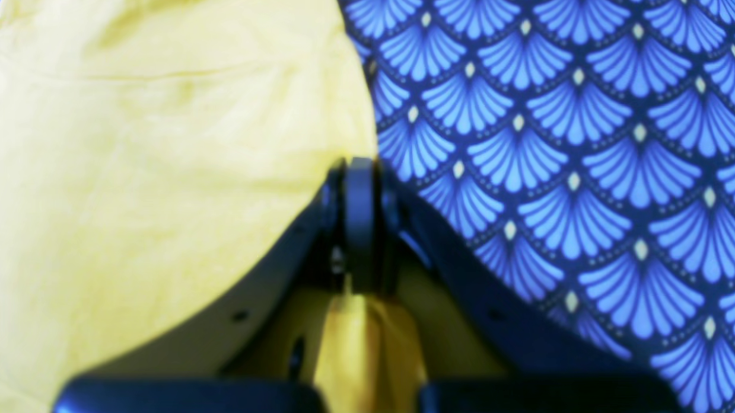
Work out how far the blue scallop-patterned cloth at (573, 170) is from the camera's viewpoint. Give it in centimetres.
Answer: 11.2 cm
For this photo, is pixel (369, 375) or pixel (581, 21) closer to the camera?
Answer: pixel (369, 375)
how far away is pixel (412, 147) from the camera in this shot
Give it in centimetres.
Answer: 12.1 cm
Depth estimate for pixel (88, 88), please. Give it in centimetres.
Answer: 15.3 cm
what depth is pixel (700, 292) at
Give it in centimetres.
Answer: 9.6 cm
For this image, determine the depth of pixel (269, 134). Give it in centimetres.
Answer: 13.2 cm
